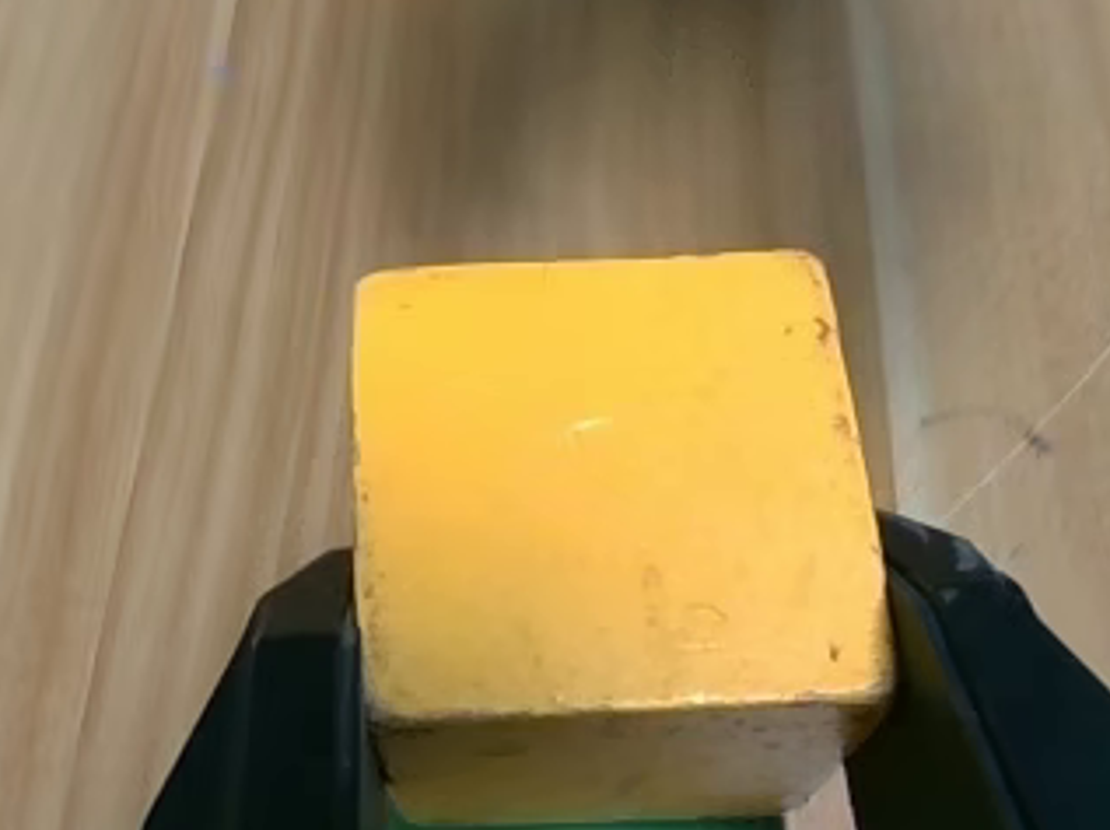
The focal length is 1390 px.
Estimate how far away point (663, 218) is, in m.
0.28
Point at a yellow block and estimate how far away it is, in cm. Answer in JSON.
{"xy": [614, 523], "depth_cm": 10.9}
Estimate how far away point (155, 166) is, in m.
0.30
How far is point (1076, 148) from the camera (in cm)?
28.0
